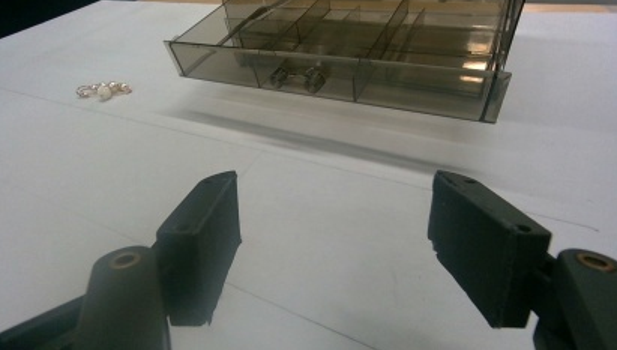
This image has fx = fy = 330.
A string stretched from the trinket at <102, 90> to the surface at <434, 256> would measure 13 inches.
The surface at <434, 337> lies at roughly 5 inches from the camera.
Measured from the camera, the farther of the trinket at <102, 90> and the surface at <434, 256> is the trinket at <102, 90>.
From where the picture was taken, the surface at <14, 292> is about 6 inches away.
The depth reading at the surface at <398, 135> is 9 inches.
